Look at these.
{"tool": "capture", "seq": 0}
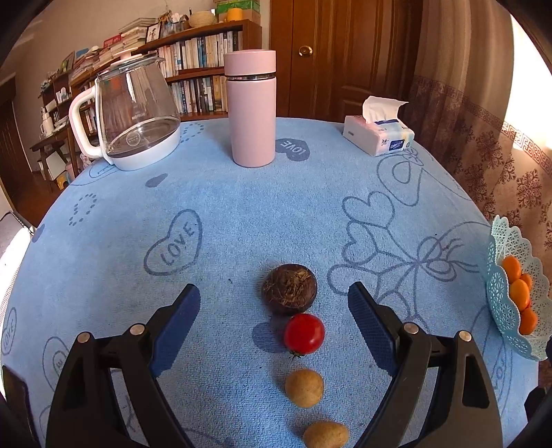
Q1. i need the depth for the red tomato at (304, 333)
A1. About 12.2 centimeters.

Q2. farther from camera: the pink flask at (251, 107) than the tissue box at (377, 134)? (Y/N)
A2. N.

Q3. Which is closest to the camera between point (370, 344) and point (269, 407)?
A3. Point (370, 344).

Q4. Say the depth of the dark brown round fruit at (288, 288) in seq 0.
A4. About 14.6 centimeters.

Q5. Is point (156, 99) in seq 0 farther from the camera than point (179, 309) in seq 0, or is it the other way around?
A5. Point (156, 99) in seq 0.

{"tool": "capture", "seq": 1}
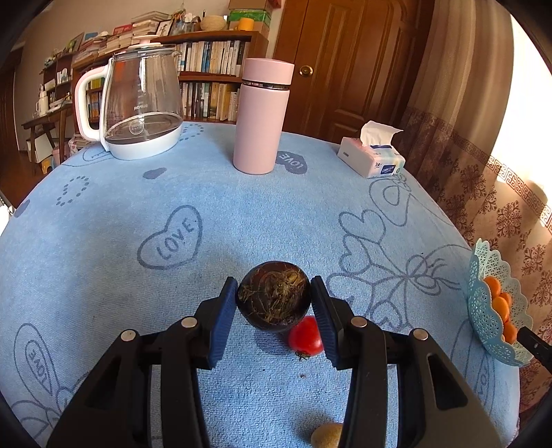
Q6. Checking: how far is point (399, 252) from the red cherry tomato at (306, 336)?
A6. About 17.6 centimeters.

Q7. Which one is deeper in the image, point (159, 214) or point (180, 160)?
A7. Point (180, 160).

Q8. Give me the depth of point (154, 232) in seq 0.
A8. About 20.1 centimeters.

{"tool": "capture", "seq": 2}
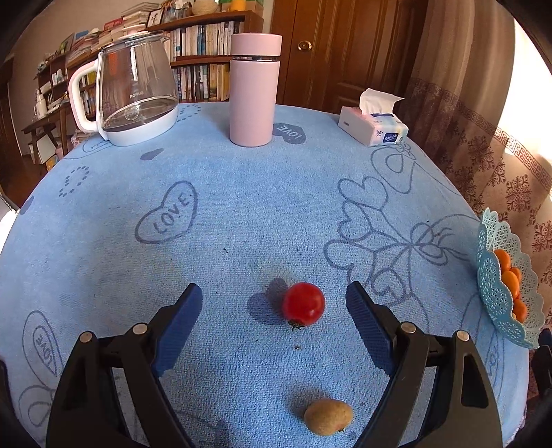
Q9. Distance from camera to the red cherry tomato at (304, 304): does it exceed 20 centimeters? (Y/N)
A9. N.

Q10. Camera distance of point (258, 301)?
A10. About 14.3 centimeters.

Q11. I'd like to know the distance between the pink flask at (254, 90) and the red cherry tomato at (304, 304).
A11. About 24.1 centimeters.

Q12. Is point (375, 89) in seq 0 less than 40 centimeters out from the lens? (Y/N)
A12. N.

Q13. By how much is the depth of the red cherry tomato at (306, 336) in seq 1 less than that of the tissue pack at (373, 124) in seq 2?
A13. 18.3 centimeters.

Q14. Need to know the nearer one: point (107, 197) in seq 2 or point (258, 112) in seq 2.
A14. Point (107, 197) in seq 2.

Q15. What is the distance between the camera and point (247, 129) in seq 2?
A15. About 26.4 centimeters.

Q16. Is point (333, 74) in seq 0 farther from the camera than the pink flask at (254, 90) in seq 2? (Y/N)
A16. Y.

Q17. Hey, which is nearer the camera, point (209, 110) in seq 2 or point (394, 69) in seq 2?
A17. Point (209, 110) in seq 2.

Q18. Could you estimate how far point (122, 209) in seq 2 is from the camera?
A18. About 17.8 centimeters.

